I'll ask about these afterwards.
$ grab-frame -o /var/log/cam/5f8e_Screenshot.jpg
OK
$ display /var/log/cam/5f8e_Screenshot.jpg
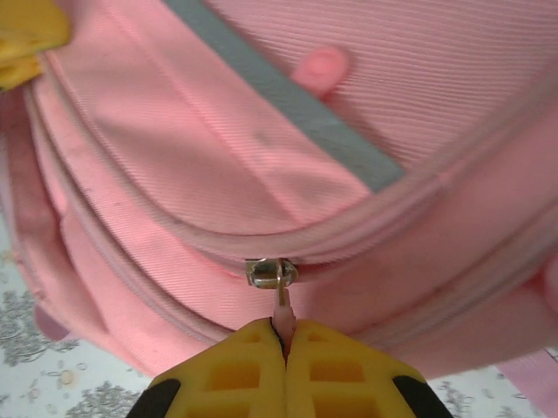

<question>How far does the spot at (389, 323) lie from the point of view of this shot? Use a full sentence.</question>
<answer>The z-distance from the camera to the spot at (389, 323) is 11 centimeters.</answer>
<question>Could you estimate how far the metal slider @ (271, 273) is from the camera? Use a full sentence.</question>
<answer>Measured from the camera, the metal slider @ (271, 273) is 10 centimeters away.</answer>
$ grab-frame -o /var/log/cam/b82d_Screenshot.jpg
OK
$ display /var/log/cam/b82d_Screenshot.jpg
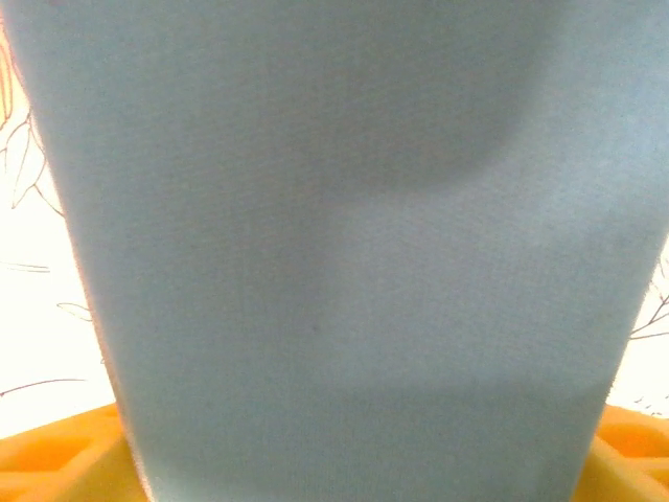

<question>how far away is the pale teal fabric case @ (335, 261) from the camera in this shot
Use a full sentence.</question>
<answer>Judging by eye, the pale teal fabric case @ (335, 261) is 5 centimeters from the camera.</answer>
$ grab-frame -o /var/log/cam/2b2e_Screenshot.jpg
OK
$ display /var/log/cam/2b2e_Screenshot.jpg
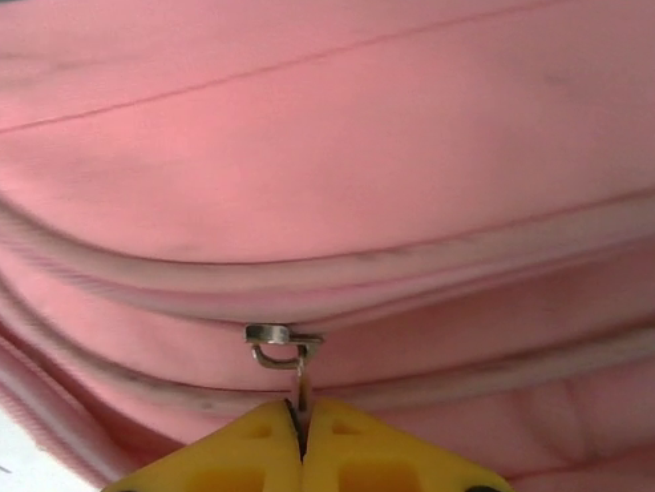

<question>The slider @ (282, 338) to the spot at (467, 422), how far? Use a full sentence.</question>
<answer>The direct distance between the slider @ (282, 338) and the spot at (467, 422) works out to 4 centimeters.</answer>
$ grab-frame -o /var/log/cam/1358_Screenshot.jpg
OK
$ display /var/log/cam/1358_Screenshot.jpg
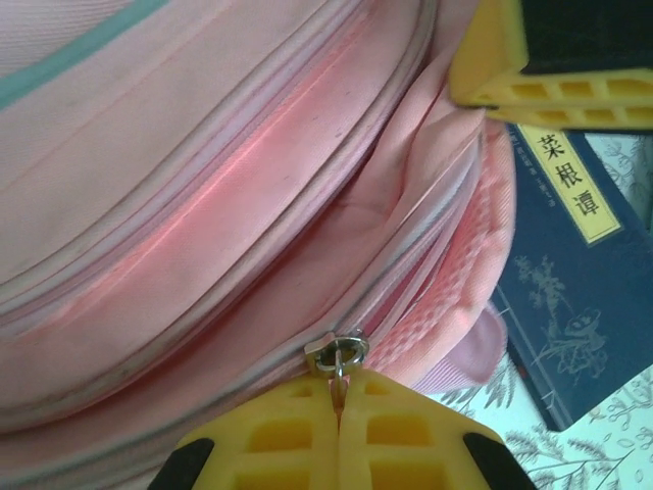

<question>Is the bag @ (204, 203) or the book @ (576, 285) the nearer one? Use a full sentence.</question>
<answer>Between the bag @ (204, 203) and the book @ (576, 285), the lens is nearest to the bag.</answer>
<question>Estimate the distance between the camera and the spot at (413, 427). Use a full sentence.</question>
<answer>The spot at (413, 427) sits 7 centimeters from the camera.</answer>
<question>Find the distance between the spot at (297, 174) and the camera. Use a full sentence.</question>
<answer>Along the camera's viewing axis, the spot at (297, 174) is 12 centimeters out.</answer>
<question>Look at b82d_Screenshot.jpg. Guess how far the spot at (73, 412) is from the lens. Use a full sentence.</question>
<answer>Seen from the camera, the spot at (73, 412) lies at a depth of 11 centimeters.</answer>
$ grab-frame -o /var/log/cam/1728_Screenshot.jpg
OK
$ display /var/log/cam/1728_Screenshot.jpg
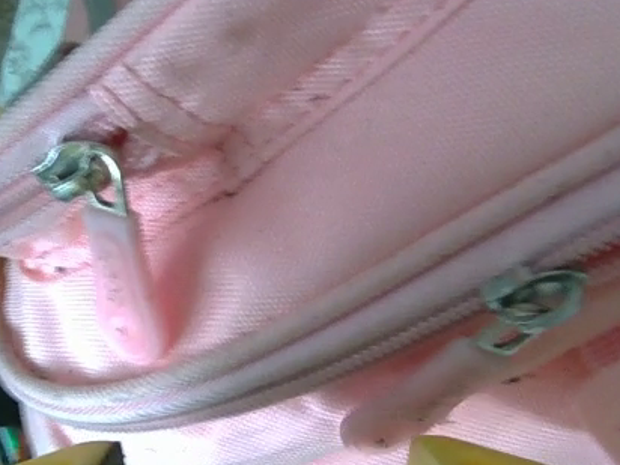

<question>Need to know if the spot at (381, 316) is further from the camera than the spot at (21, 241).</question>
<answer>No.</answer>
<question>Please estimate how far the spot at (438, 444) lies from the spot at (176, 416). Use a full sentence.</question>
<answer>The estimated distance from the spot at (176, 416) to the spot at (438, 444) is 5 centimeters.</answer>
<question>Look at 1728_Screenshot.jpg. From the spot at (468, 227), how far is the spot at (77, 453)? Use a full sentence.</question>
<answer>As the crow flies, the spot at (468, 227) to the spot at (77, 453) is 6 centimeters.</answer>
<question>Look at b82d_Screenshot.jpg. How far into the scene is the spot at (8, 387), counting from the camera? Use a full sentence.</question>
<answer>From where the picture was taken, the spot at (8, 387) is about 11 centimeters away.</answer>
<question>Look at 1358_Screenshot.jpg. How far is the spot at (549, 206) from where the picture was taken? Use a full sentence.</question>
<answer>The camera is separated from the spot at (549, 206) by 25 centimeters.</answer>
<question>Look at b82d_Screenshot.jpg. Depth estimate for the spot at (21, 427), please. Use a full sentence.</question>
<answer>Seen from the camera, the spot at (21, 427) lies at a depth of 12 centimeters.</answer>
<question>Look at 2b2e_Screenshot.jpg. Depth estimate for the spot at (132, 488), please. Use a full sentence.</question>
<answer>The range from the camera to the spot at (132, 488) is 6 centimeters.</answer>
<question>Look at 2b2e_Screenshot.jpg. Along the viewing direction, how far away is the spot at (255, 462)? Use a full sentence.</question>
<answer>Looking through the camera, the spot at (255, 462) is about 7 centimeters away.</answer>
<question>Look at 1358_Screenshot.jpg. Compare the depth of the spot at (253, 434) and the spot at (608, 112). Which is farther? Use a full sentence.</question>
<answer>Out of the spot at (253, 434) and the spot at (608, 112), the one further from the camera is the spot at (608, 112).</answer>
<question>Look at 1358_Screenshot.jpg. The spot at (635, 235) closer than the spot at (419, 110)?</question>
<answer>No.</answer>
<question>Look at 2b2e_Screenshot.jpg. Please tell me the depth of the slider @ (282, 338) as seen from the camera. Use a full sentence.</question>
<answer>The distance from the camera to the slider @ (282, 338) is 10 centimeters.</answer>
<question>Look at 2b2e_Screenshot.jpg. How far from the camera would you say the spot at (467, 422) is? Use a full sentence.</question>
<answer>Judging by eye, the spot at (467, 422) is 11 centimeters from the camera.</answer>
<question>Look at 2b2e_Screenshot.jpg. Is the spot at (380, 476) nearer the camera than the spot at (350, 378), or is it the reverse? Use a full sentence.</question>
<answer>Between the spot at (380, 476) and the spot at (350, 378), the one more in the foreground is the spot at (380, 476).</answer>
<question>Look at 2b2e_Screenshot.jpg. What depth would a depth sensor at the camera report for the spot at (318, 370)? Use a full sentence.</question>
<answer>Relative to the camera, the spot at (318, 370) sits at a depth of 11 centimeters.</answer>
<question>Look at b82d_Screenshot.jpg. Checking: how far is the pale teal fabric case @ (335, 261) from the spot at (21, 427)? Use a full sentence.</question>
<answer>As the crow flies, the pale teal fabric case @ (335, 261) to the spot at (21, 427) is 12 centimeters.</answer>
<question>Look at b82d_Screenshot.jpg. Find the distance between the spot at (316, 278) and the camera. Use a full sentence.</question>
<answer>Judging by eye, the spot at (316, 278) is 5 centimeters from the camera.</answer>
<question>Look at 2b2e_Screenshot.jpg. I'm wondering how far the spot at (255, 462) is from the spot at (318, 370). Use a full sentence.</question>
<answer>From the spot at (318, 370) to the spot at (255, 462) it is 4 centimeters.</answer>
